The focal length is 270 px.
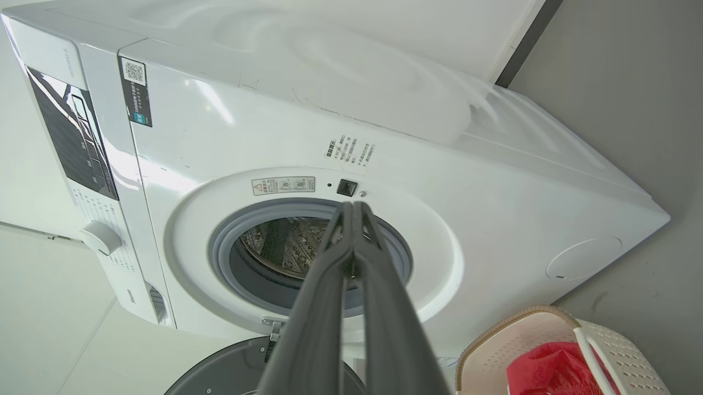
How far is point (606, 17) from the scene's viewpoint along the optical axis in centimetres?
55.1

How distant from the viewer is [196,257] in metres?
0.448

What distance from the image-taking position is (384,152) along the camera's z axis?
0.958 feet

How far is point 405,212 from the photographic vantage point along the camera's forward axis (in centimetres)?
37.6

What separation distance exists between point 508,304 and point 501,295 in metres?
0.041

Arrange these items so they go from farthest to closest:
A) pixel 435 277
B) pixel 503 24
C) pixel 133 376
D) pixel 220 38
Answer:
1. pixel 133 376
2. pixel 503 24
3. pixel 435 277
4. pixel 220 38

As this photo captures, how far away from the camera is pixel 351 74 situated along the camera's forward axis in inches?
14.99

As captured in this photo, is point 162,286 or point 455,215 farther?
point 162,286

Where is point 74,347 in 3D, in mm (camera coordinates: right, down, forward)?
(-1004, 562, 921)

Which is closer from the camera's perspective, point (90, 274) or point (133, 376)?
point (133, 376)

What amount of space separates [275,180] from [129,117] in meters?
0.163

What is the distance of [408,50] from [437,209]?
61.0cm

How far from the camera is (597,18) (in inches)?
22.48

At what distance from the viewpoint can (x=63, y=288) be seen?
98.2 cm

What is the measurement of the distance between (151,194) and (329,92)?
25.8cm

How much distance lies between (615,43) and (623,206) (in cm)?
41.1

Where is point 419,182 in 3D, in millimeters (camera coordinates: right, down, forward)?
(82, -14, 317)

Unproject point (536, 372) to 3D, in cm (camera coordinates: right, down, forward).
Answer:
(28.0, 26.8, 38.8)

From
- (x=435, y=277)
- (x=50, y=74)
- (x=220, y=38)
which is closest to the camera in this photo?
(x=50, y=74)

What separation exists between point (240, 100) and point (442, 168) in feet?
0.733

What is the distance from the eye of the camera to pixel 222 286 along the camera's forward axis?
51.0 cm

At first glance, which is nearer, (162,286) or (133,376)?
(162,286)

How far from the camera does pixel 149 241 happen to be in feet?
1.317
